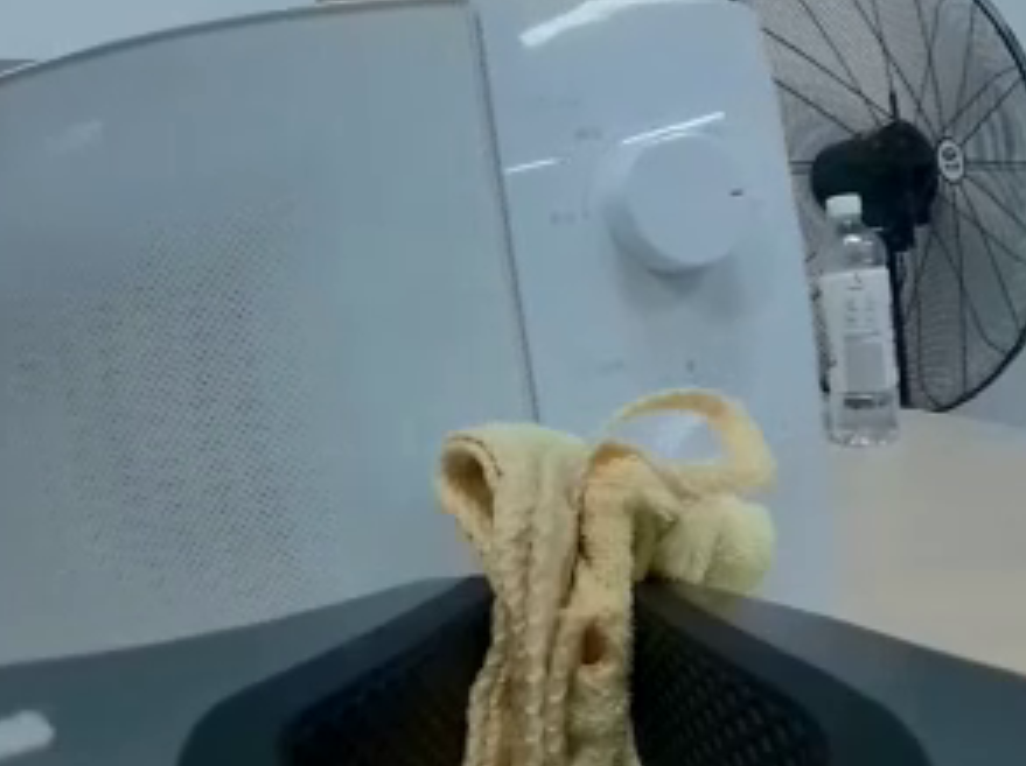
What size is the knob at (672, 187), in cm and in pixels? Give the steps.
True span ≈ 3.7 cm
Opposite edges: (665, 138), (686, 272)
Span in pixels = sqrt((686 - 665)^2 + (272 - 138)^2) = 136 px
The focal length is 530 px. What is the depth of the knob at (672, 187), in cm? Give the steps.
Depth = focal length * true span / span in pixels = 530 * 3.7 / 136 = 14.4 cm
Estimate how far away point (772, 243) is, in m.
0.153
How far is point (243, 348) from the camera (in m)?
0.123
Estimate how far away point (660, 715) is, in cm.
8.1
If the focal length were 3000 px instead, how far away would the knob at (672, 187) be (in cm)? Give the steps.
Depth = focal length * true span / span in pixels = 3000 * 3.7 / 136 = 81.6 cm
